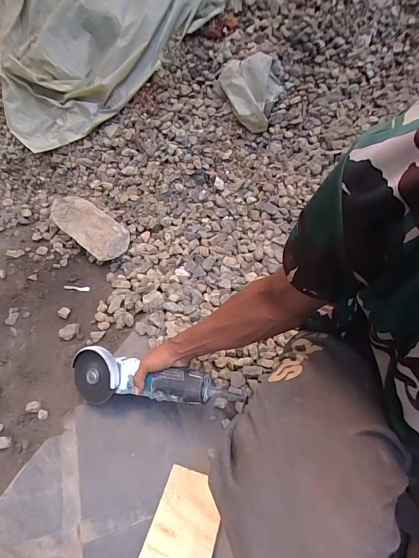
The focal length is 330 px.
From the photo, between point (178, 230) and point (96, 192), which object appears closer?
point (178, 230)

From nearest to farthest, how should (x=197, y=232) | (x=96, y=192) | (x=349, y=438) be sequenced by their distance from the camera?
(x=349, y=438) < (x=197, y=232) < (x=96, y=192)

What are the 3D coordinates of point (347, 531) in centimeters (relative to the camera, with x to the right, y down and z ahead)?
(8.3, 15.2, 20.2)

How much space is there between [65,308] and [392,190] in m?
0.81

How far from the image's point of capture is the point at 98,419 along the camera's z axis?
0.65 meters

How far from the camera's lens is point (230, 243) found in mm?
905

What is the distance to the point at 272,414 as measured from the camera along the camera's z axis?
28.2cm

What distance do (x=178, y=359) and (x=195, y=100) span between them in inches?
32.72

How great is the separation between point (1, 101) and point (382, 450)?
1.39 m

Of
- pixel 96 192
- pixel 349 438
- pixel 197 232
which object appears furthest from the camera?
pixel 96 192

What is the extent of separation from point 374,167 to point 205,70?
1039 mm

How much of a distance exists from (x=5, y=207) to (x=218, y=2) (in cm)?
94.9

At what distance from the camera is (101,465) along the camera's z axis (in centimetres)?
60.1

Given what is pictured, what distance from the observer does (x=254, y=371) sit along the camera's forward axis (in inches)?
27.59

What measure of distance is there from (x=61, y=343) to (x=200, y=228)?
18.06 inches

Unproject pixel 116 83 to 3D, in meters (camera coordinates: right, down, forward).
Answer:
(-0.298, -0.626, 1.073)

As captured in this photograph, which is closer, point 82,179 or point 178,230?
point 178,230

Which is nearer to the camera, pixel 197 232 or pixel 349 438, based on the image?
pixel 349 438

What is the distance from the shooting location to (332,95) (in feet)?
3.40

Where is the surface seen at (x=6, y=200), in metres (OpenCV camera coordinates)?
(-0.655, -0.254, 1.079)

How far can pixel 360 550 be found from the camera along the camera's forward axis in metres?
0.20

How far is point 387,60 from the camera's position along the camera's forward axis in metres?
1.07

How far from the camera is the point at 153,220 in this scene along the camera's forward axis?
977 mm
